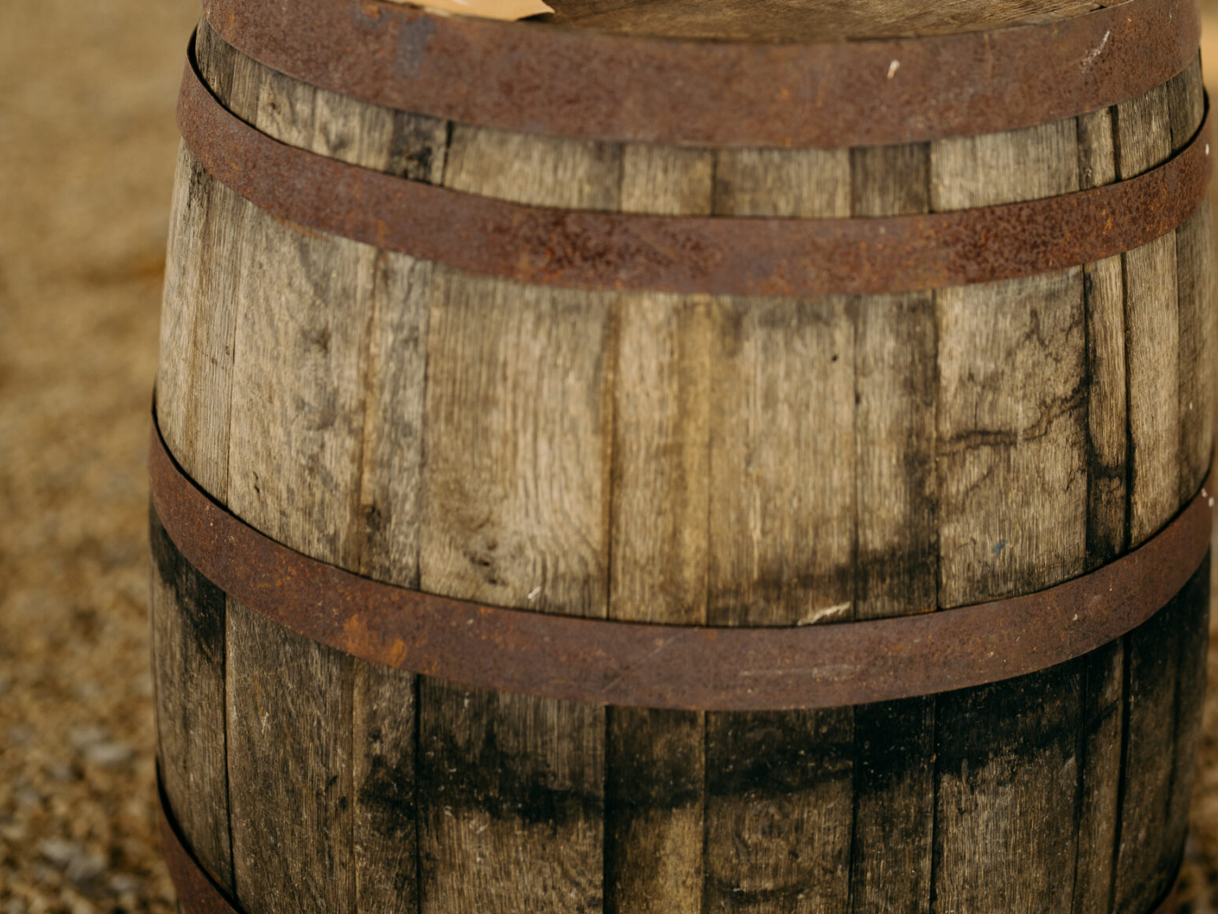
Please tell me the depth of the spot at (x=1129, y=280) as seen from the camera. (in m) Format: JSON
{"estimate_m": 1.66}
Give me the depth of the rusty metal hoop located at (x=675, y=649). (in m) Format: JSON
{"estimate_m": 1.58}
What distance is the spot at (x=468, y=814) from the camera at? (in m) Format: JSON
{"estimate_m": 1.63}
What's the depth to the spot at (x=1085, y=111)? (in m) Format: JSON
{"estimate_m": 1.61}
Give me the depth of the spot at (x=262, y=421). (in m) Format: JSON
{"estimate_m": 1.67}
